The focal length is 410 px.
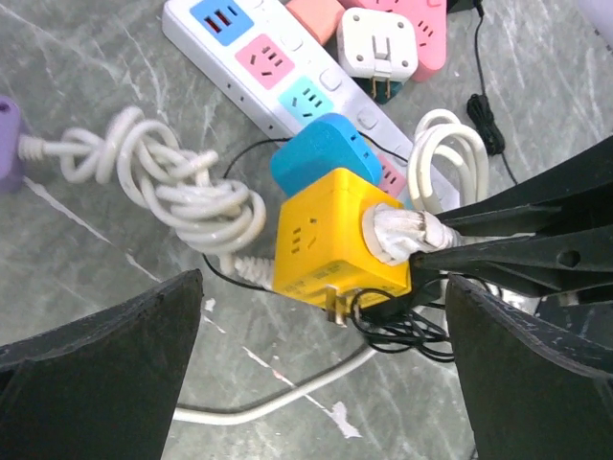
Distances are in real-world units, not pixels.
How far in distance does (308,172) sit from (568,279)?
6.24 inches

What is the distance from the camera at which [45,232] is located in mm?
266

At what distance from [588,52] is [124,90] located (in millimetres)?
568

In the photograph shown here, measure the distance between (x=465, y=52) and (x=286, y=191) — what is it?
29.2 centimetres

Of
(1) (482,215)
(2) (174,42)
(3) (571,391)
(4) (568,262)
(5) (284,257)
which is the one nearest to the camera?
(3) (571,391)

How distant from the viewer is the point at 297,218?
23.4cm

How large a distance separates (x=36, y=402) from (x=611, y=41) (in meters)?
0.76

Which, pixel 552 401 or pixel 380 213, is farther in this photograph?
pixel 380 213

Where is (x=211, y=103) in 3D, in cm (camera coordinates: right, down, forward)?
(-7.1, -9.5, 31.9)

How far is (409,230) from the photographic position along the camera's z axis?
206mm

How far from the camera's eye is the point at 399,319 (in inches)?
9.85

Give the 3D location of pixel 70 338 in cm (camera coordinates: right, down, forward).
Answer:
(-4.9, 2.3, 9.0)

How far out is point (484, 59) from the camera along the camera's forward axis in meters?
0.44

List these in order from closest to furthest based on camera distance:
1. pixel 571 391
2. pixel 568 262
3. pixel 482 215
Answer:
1. pixel 571 391
2. pixel 568 262
3. pixel 482 215

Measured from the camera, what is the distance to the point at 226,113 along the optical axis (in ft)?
1.06

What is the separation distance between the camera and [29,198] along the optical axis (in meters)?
0.27

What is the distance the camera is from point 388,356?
1.088ft

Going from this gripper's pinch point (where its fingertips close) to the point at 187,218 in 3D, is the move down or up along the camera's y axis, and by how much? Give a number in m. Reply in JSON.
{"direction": "up", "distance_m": 0.024}

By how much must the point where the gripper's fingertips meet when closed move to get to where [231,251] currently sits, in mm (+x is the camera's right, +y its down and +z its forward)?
(-49, -6, 97)

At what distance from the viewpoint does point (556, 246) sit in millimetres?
182

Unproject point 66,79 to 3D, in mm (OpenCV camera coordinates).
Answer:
(-159, -100, 287)

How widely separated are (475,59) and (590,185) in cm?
31.0

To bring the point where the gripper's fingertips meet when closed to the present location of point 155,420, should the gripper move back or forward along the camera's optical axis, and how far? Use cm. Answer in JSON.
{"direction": "back", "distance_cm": 3.4}

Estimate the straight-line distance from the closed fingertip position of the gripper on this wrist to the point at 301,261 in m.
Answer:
0.07

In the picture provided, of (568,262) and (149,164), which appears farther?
(149,164)

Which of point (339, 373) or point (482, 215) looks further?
point (339, 373)

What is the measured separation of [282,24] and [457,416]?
0.35 m
